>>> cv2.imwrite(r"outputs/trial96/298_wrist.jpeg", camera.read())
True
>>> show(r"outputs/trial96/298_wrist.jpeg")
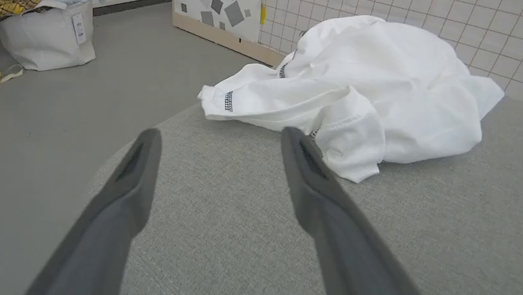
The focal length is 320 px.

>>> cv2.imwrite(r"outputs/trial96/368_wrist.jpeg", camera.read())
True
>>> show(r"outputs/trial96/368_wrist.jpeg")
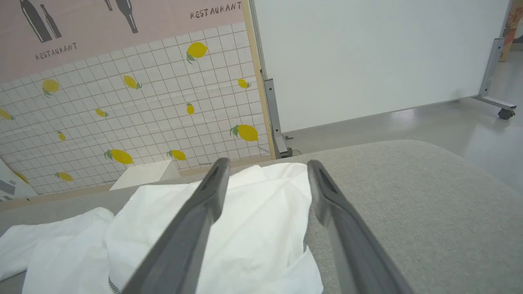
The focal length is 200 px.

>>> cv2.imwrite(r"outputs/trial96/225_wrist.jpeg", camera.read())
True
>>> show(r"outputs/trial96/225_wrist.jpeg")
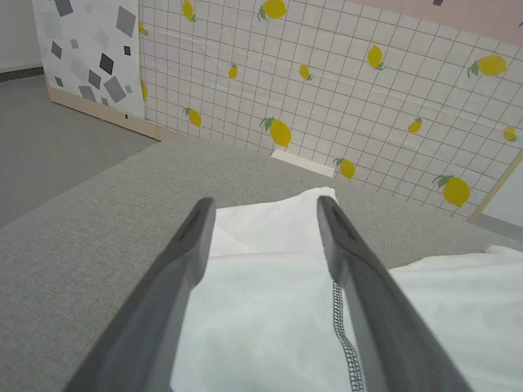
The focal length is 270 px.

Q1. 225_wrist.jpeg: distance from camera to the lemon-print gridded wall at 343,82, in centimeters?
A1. 78.9 centimetres, roughly.

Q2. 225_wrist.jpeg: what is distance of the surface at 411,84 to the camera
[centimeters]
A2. It's roughly 74.0 centimetres from the lens.

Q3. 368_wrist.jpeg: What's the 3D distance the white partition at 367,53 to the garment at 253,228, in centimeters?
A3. My estimate is 99.7 centimetres.

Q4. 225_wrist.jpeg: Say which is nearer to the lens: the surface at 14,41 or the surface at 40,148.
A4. The closer one is the surface at 40,148.

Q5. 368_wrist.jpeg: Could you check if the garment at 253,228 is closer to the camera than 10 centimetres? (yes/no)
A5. No.

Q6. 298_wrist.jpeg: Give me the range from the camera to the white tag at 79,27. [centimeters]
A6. About 109.5 centimetres from the camera.

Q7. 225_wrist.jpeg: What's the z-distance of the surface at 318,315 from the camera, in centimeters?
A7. 22.1 centimetres or so.

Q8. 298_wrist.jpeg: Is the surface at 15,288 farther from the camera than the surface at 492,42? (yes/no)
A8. No.

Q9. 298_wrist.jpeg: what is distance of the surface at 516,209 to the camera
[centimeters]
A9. Maybe 29.2 centimetres.

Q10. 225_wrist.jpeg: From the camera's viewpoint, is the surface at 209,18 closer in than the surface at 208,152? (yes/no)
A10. No.

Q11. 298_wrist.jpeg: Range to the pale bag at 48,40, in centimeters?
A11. Looks like 104.6 centimetres.

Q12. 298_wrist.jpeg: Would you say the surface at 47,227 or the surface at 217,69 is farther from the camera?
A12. The surface at 217,69 is further.

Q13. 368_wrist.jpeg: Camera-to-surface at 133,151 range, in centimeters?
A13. The surface at 133,151 sits about 90.1 centimetres away.

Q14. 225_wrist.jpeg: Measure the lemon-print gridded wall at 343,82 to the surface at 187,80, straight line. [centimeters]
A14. approx 54.0 centimetres

